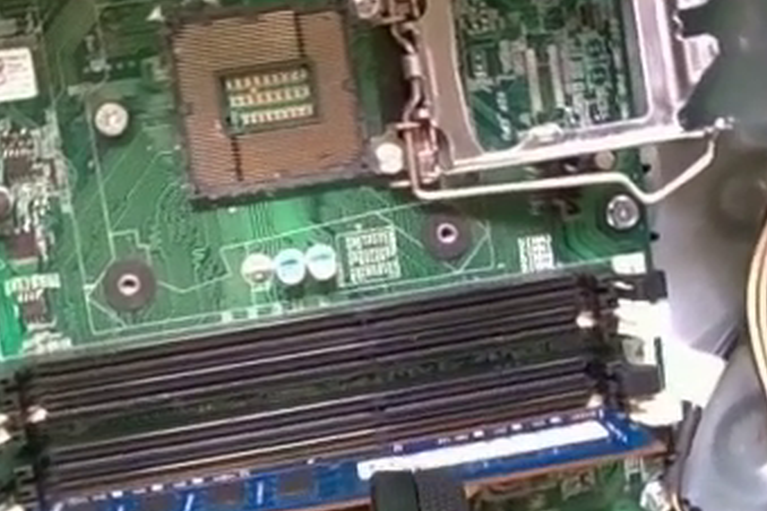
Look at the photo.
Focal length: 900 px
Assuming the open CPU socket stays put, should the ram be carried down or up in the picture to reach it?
up

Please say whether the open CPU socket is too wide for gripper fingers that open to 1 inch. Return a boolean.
True

